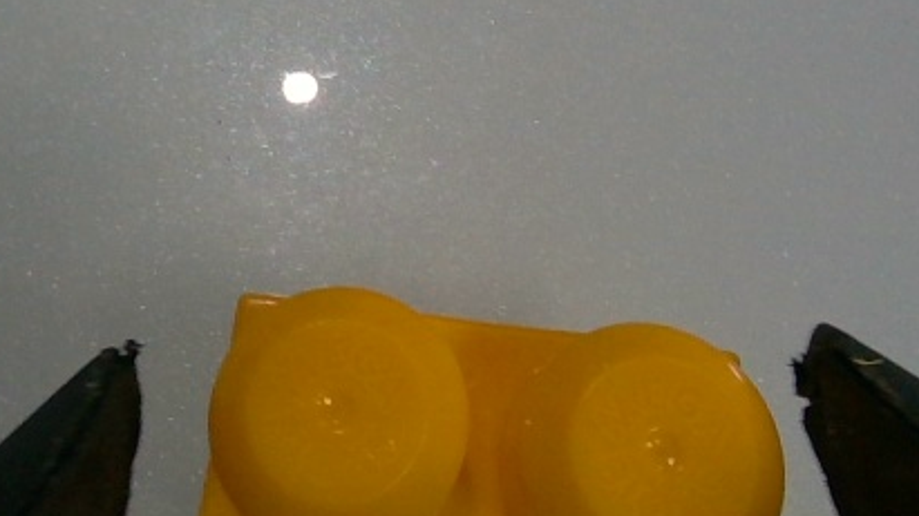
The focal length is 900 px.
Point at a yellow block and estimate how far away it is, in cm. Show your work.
Position in the image: (488, 459)
Opposite edges: (211, 413), (783, 490)
Span in pixels = sqrt((783 - 211)^2 + (490 - 413)^2) = 577 px
Real span: about 5.8 cm
Depth = focal length * real span / span in pixels = 900 * 5.8 / 577 = 9.0 cm
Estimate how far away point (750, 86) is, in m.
0.18
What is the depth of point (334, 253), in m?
0.16
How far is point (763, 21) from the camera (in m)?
0.18
